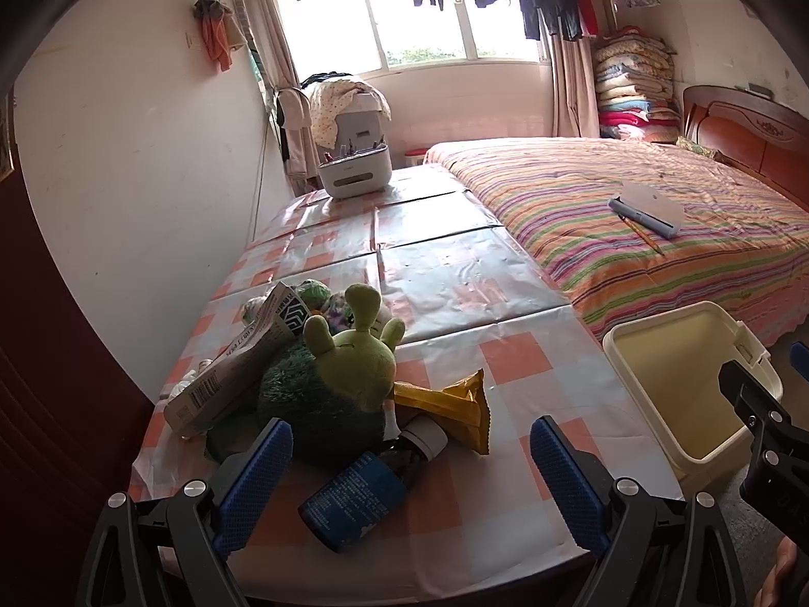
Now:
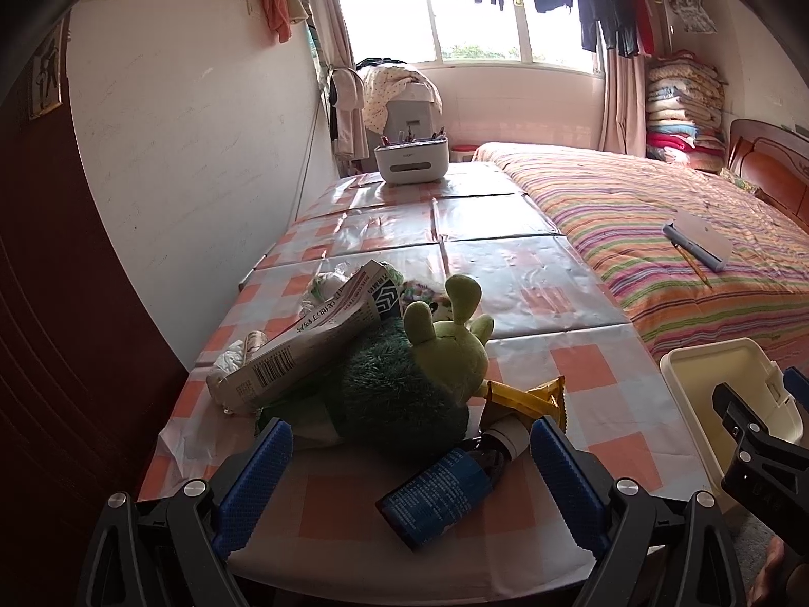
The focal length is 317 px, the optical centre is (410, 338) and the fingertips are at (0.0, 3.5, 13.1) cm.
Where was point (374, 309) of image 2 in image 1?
[285, 327]
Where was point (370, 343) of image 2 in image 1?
[279, 360]
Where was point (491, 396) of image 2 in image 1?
[394, 397]
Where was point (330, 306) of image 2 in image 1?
[251, 329]
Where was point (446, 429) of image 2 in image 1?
[349, 434]
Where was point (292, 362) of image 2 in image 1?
[218, 385]
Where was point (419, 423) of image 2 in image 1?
[317, 430]
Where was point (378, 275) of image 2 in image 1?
[284, 295]
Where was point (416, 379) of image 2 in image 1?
[314, 388]
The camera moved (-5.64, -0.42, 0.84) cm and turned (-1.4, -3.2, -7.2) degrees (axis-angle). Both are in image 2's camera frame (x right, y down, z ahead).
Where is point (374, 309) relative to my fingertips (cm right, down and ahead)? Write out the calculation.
Same point in image 1: (285, 327)
Lens distortion: too large to triangulate
Estimated depth ≈ 22.6 cm
Right of the camera = (x − centre x) × depth / focal length = (374 − 410) × 22.6 / 317 = -2.6 cm
Down from the camera = (y − centre y) × depth / focal length = (309 − 338) × 22.6 / 317 = -2.1 cm
From the fingertips = (right, down, depth) − fingertips = (-2.6, -2.1, 22.6) − (0.0, 3.5, 13.1) = (-2.6, -5.6, 9.5) cm
Would the fingertips close on that exact spot? no
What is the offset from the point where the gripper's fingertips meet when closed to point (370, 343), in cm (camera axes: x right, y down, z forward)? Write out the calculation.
Same point in image 1: (279, 360)
Lens distortion: too large to triangulate
Estimated depth ≈ 20.9 cm
Right of the camera = (x − centre x) × depth / focal length = (370 − 410) × 20.9 / 317 = -2.6 cm
Down from the camera = (y − centre y) × depth / focal length = (343 − 338) × 20.9 / 317 = 0.3 cm
From the fingertips = (right, down, depth) − fingertips = (-2.6, 0.3, 20.9) − (0.0, 3.5, 13.1) = (-2.6, -3.2, 7.8) cm
Would the fingertips close on that exact spot? no
